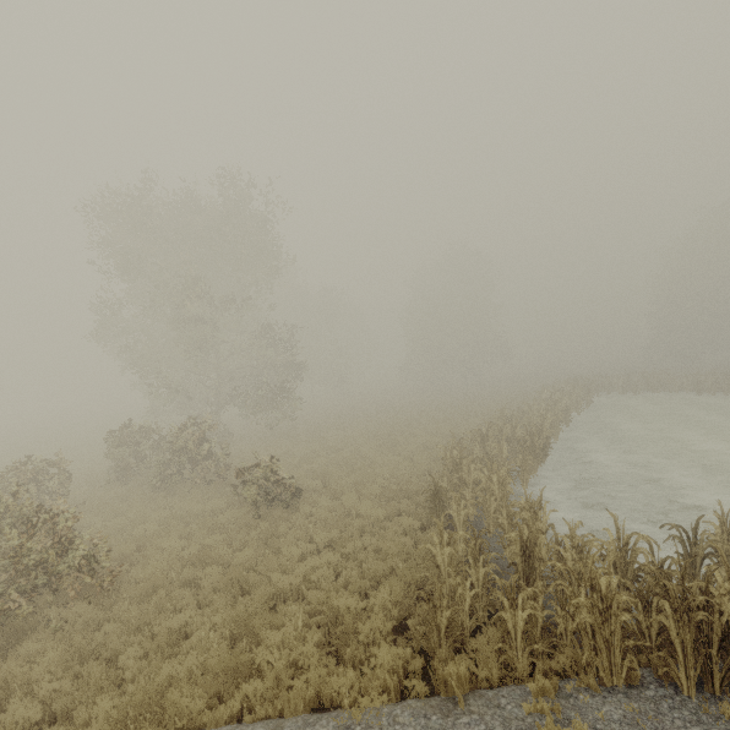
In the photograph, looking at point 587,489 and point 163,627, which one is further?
point 587,489

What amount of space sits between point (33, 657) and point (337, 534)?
6631 millimetres

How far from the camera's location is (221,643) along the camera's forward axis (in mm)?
7098

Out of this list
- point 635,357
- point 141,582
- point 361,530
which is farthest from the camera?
point 635,357

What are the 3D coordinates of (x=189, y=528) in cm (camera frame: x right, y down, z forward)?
(-533, 497, 1183)

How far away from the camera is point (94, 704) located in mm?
5971

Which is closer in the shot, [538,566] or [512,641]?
[512,641]

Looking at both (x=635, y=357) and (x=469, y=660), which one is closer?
(x=469, y=660)

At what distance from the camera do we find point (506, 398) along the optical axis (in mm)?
33686

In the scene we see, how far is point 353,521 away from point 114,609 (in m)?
6.22

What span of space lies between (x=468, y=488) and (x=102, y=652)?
9511 mm

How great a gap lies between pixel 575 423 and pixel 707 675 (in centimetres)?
2159

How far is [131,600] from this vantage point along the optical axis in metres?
8.73

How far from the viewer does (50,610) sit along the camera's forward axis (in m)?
8.20

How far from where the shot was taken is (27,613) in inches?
313

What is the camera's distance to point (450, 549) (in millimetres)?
7553

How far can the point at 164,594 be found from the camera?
839 centimetres

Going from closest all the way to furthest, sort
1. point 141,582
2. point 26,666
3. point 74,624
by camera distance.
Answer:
point 26,666 < point 74,624 < point 141,582

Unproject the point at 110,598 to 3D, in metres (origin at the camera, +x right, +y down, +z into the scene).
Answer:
(-5.58, 5.13, 8.56)

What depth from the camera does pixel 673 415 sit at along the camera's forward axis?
2560 centimetres
